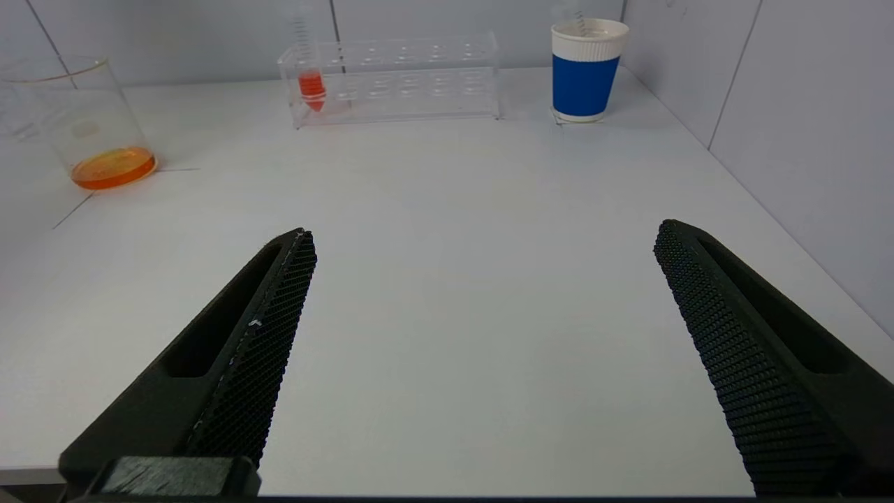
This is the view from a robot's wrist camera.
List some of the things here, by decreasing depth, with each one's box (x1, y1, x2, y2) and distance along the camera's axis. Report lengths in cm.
1. clear test tube rack: [278, 33, 500, 128], 57.5 cm
2. clear test tube: [291, 2, 326, 112], 50.6 cm
3. blue paper cup: [552, 18, 629, 122], 45.2 cm
4. clear beaker: [0, 55, 157, 189], 39.0 cm

